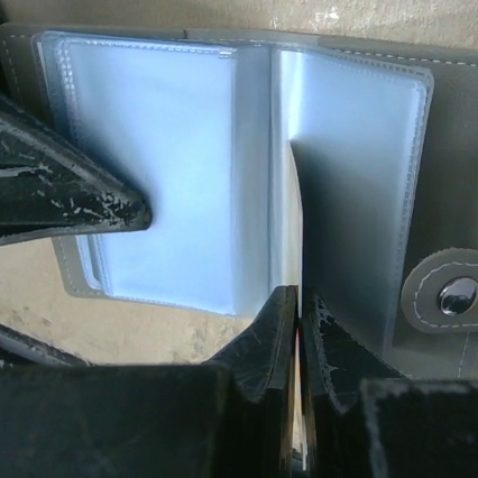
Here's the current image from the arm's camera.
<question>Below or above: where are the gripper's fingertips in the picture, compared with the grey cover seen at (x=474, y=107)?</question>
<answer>Below</answer>
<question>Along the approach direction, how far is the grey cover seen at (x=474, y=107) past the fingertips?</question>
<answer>1.9 centimeters</answer>
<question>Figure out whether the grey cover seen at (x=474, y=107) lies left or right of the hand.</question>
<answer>Right</answer>
